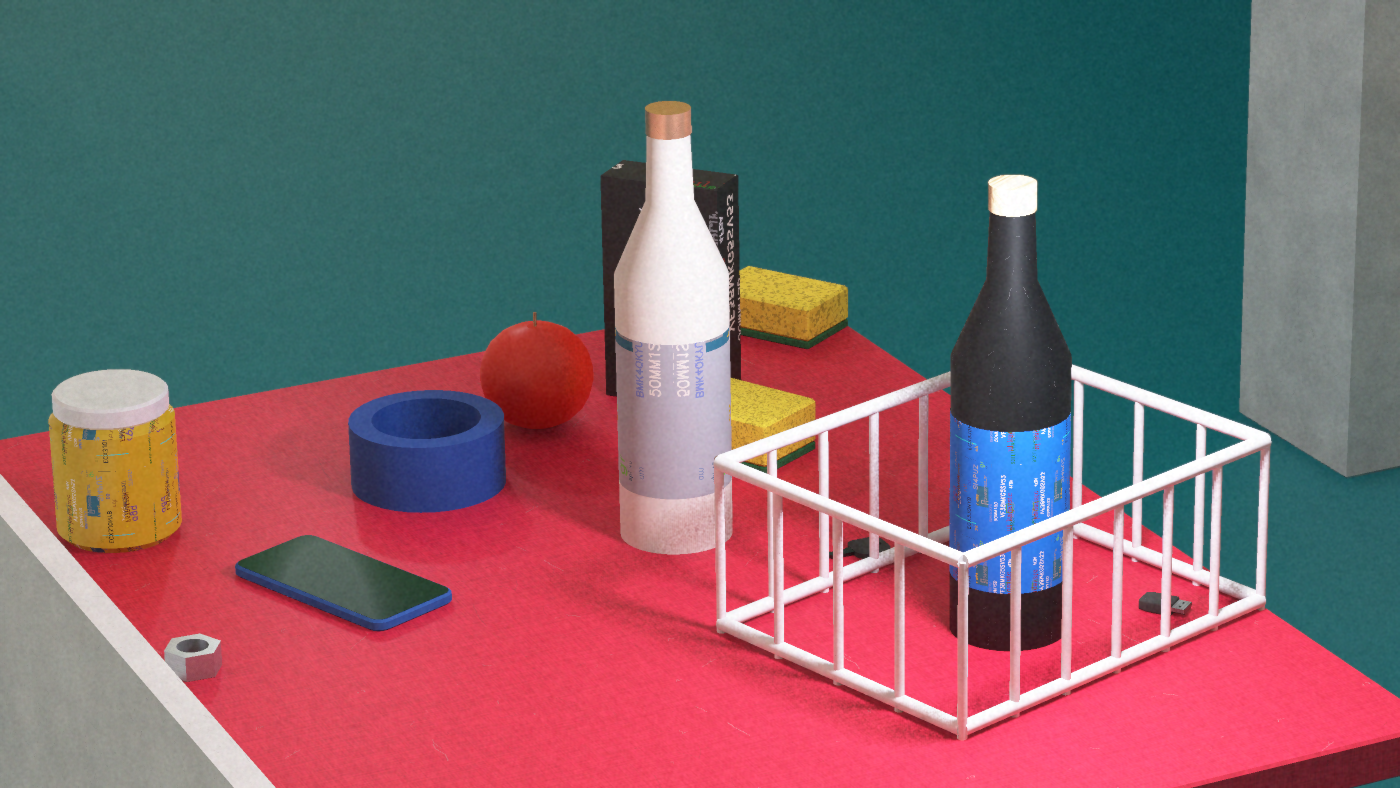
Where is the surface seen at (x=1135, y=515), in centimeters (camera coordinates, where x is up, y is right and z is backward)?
(-8.0, 28.8, -290.1)

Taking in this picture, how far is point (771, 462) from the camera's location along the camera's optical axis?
9.212 feet

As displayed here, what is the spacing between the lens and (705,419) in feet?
9.542

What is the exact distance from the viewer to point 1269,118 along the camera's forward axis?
461.4 cm

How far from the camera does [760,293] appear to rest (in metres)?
3.309

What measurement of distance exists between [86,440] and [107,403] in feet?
0.094

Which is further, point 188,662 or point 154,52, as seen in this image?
point 154,52

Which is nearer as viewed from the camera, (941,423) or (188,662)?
(188,662)

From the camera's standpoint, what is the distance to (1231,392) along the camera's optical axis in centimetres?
484.0

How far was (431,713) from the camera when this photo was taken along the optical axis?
2715mm

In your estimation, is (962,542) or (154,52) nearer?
(962,542)

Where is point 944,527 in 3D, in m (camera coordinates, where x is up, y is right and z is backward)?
(-0.090, 0.164, -2.946)

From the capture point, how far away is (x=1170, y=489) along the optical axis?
2.740m

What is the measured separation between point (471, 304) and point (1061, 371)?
8.074 ft

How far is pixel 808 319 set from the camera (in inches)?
129.15

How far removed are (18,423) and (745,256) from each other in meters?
0.948

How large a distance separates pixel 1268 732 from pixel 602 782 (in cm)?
40.8
